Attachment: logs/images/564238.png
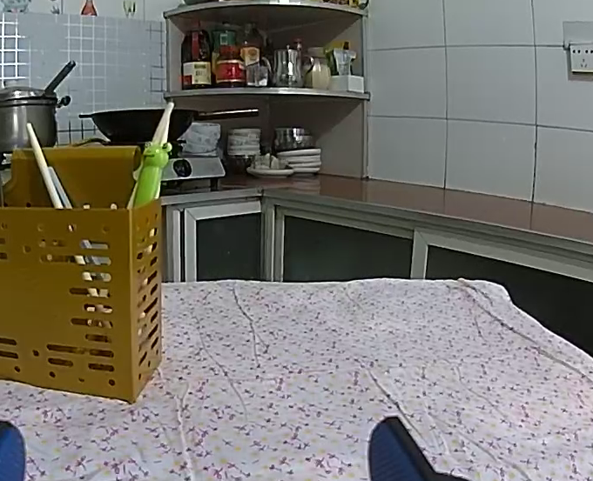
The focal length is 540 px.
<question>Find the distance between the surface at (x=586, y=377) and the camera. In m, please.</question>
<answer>0.385 m, roughly.</answer>
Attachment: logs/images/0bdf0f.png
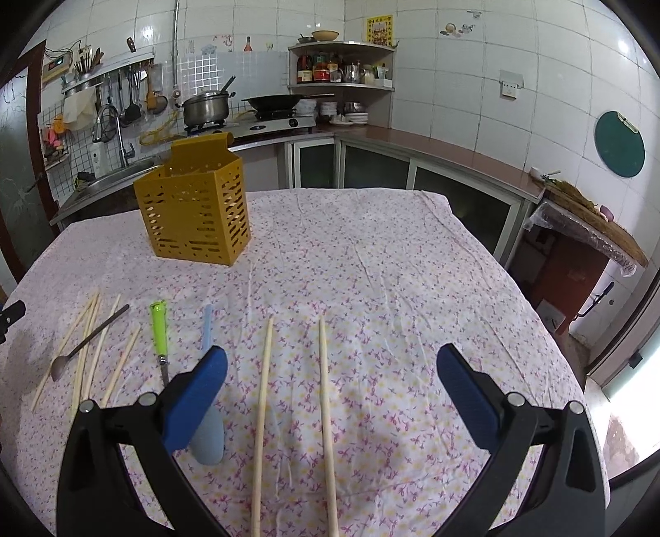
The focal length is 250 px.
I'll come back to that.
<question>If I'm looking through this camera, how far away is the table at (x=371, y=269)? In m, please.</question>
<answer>Roughly 0.324 m.</answer>
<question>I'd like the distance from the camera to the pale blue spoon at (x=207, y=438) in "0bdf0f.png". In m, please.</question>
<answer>It's 0.149 m away.</answer>
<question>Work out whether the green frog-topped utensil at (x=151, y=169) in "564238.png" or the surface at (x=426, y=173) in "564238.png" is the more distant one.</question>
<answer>The surface at (x=426, y=173) in "564238.png" is farther.</answer>
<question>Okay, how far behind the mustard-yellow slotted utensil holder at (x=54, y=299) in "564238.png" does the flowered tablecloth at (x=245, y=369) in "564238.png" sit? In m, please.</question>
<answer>The flowered tablecloth at (x=245, y=369) in "564238.png" sits 0.066 m further back.</answer>
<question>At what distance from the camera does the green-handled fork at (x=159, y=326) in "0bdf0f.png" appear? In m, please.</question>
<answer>I'd estimate 0.228 m.</answer>
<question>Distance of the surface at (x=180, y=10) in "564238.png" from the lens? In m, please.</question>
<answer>1.826 m or so.</answer>
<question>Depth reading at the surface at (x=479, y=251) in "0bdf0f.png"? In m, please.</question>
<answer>0.360 m.</answer>
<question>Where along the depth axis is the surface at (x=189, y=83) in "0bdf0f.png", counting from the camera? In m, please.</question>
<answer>I'd estimate 1.040 m.</answer>
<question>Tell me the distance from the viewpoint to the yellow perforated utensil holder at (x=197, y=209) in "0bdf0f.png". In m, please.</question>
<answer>Its depth is about 0.281 m.</answer>
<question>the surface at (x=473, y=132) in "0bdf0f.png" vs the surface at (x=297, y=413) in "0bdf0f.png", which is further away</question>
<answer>the surface at (x=473, y=132) in "0bdf0f.png"</answer>
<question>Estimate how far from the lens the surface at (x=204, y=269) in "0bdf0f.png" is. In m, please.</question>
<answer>Approximately 0.320 m.</answer>
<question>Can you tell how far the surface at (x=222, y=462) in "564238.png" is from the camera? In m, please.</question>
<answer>It's roughly 0.276 m from the lens.</answer>
